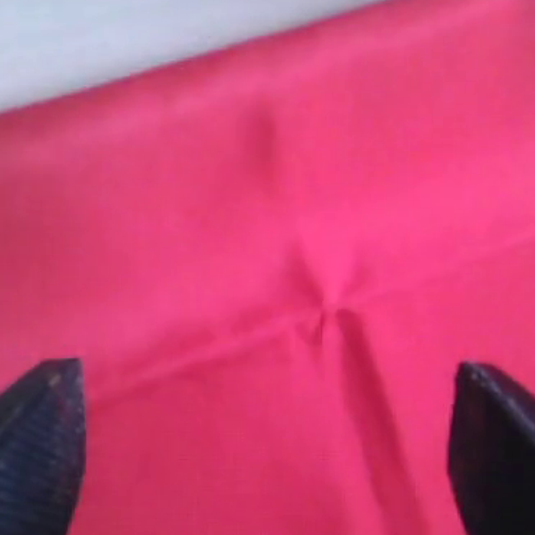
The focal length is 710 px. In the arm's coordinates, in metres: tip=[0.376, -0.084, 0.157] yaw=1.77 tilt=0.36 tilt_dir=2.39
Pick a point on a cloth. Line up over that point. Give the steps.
Cloth: at (299, 197)
Going straight down, the gripper lands at: (143, 239)
Error right in the image ≈ 0.066 m
Error up in the image ≈ 0.015 m
Image right, in the arm's axes = (cos(yaw), sin(yaw)) = (cos(1.77), sin(1.77)) = (-0.198, 0.980)
Image up, in the arm's axes = (-sin(yaw), cos(yaw)) = (-0.980, -0.198)
Move = error right · image right + error up · image up = 0.066 · (-0.198, 0.980) + 0.015 · (-0.980, -0.198) = (-0.028, 0.062) m
New position = tip + move = (0.376, -0.084) + (-0.028, 0.062) = (0.348, -0.022) m
Distance to move = √((-0.028)² + 0.062²) = 0.068 m
Lined up to begin with (within 0.02 m)? 0.068 ≥ 0.02, so no
